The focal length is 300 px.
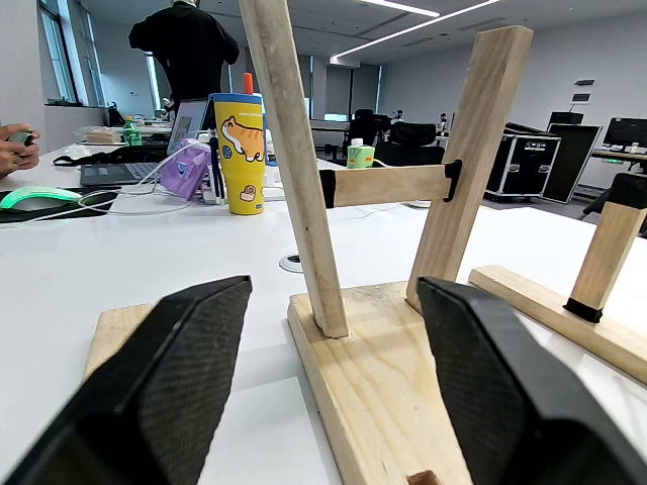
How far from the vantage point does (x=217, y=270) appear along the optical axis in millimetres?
370

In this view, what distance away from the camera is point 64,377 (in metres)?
0.206

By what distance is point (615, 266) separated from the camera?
25.3cm

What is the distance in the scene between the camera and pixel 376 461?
0.143m

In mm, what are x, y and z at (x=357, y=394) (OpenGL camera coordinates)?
(16, -76, -179)

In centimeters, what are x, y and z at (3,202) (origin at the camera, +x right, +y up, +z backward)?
(-58.3, 11.0, -53.8)

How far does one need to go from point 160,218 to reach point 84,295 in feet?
0.938

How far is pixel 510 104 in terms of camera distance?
0.217 meters

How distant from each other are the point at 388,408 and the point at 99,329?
0.692 ft

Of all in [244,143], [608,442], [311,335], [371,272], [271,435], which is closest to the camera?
[608,442]

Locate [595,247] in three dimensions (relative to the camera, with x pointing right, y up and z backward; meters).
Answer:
(0.229, 0.015, -0.264)

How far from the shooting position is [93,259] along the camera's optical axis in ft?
1.255

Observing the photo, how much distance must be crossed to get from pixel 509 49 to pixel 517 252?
0.350 metres

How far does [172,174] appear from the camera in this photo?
65.2 centimetres

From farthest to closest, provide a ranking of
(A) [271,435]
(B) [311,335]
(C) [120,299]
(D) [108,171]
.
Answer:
(D) [108,171]
(C) [120,299]
(B) [311,335]
(A) [271,435]

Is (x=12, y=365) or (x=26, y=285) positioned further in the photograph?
(x=26, y=285)

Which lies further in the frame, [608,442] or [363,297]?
[363,297]

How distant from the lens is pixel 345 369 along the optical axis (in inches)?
7.76

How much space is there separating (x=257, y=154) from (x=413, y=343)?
1.574 ft

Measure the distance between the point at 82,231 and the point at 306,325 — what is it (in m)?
0.446

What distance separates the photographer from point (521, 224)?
61.9cm

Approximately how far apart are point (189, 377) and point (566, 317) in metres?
0.325

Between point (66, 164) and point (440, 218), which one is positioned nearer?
point (440, 218)
